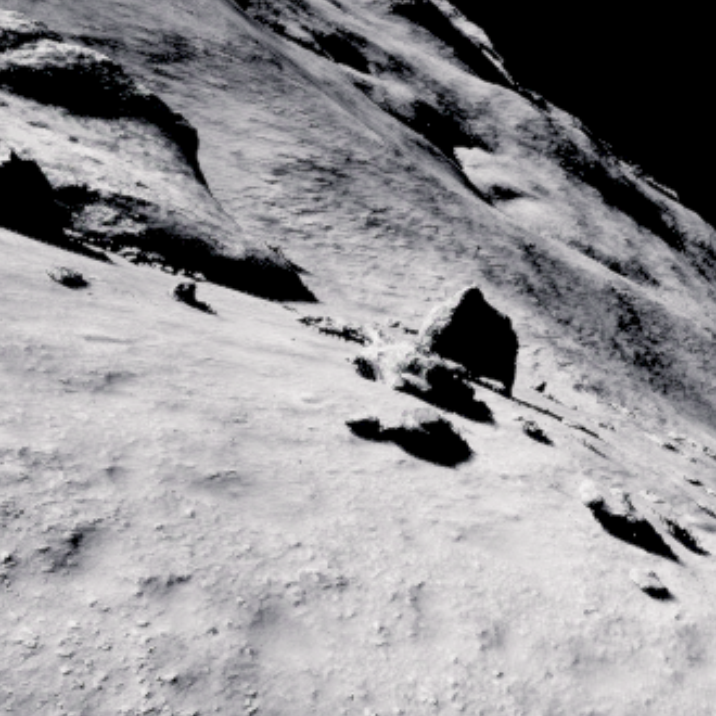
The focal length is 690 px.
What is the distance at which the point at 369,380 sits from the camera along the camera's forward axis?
15722mm

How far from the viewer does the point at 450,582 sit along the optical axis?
9.07 m

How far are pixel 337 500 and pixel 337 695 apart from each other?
3.74 m

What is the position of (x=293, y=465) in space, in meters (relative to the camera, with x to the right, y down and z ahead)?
(-1.00, 1.70, 10.66)

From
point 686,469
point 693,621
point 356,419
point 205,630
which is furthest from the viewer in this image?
point 686,469

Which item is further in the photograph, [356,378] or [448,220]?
[448,220]

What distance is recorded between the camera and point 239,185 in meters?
53.9

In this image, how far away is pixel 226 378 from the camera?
1264 centimetres

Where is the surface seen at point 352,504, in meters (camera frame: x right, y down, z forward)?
(-0.09, 2.22, 10.19)

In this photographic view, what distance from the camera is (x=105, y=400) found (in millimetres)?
10190

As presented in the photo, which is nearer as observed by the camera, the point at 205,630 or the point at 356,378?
the point at 205,630

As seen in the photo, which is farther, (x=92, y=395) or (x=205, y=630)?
(x=92, y=395)

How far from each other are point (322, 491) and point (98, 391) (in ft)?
12.0

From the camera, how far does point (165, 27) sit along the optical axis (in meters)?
78.2

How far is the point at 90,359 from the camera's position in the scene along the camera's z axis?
37.2ft

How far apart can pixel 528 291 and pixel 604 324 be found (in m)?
14.6

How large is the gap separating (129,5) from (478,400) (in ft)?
244

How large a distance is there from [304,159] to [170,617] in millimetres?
63934

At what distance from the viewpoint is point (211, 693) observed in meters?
6.05

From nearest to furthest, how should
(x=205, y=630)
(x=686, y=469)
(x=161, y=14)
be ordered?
(x=205, y=630) → (x=686, y=469) → (x=161, y=14)

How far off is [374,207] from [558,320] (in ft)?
66.1

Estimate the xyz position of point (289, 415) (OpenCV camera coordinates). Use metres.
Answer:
(-1.22, 1.07, 12.27)

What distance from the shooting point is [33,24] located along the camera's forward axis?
142ft
